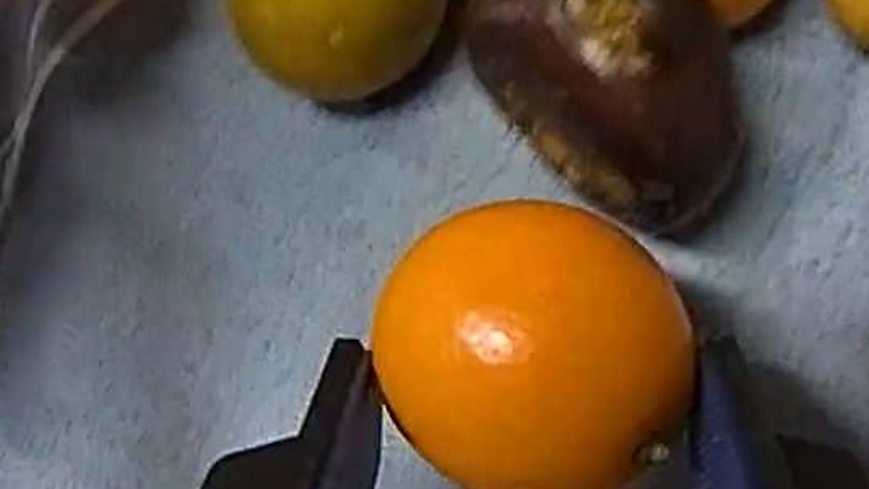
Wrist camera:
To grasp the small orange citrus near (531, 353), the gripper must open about 3.8 centimetres.
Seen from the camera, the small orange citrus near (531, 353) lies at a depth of 10.4 centimetres.
